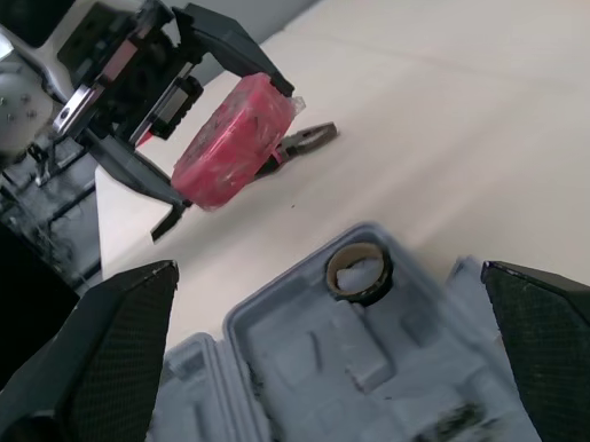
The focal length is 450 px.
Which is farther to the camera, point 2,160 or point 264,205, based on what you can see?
point 264,205

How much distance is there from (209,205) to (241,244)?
195 millimetres

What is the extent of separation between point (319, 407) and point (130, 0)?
0.222 meters

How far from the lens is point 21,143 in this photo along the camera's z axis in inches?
11.45

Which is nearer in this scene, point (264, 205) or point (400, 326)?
point (400, 326)

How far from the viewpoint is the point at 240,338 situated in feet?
0.928

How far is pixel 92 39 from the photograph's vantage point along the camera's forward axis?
21.3cm

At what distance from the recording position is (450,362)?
0.203 m

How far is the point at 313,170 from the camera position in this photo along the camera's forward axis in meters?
0.397

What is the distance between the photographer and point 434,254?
26.0cm

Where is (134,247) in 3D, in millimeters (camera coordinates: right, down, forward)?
(-172, 29, 479)

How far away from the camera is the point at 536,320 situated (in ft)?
0.264

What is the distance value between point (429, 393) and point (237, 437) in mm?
104

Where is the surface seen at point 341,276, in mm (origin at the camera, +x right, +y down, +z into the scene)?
(28, 35, 276)

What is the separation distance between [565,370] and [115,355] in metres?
0.072

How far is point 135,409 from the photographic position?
74mm

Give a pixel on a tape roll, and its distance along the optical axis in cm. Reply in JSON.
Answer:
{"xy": [359, 274], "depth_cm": 26.9}

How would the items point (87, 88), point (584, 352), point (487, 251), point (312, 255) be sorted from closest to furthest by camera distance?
1. point (584, 352)
2. point (87, 88)
3. point (487, 251)
4. point (312, 255)
